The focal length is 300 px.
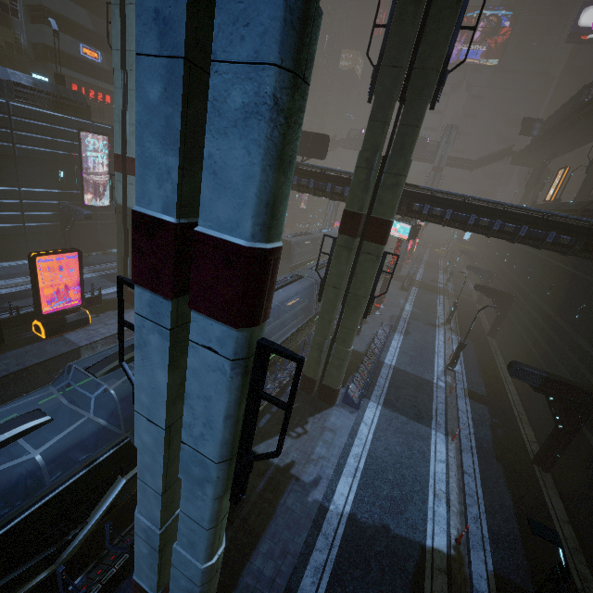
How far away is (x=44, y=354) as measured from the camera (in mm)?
15570

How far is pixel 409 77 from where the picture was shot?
37.5 feet

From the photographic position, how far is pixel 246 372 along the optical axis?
14.1ft

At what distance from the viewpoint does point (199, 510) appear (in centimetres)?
545

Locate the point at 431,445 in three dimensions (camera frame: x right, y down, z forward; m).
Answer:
(6.90, 7.61, 15.17)

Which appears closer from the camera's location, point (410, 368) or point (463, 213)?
point (463, 213)

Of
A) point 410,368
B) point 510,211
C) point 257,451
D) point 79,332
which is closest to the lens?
point 257,451

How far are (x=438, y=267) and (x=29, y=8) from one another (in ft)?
225

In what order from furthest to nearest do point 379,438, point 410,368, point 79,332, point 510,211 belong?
point 410,368 → point 79,332 → point 510,211 → point 379,438

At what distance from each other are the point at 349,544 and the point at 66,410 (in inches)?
397

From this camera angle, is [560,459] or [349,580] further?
[560,459]

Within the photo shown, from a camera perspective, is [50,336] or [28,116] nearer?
[50,336]

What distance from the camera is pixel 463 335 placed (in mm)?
29734

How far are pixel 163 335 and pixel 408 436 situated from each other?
1495cm

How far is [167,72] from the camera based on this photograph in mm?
3352

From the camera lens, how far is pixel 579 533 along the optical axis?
12.2 metres

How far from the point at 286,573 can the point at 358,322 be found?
9621 millimetres

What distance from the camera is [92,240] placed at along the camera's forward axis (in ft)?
98.6

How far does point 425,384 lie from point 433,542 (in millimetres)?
10553

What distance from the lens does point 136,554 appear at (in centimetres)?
699

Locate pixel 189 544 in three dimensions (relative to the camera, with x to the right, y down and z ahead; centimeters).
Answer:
(-214, 495, 592)

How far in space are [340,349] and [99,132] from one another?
28.1 m

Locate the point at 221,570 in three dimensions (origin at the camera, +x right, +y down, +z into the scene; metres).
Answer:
(-2.22, 8.15, 8.82)
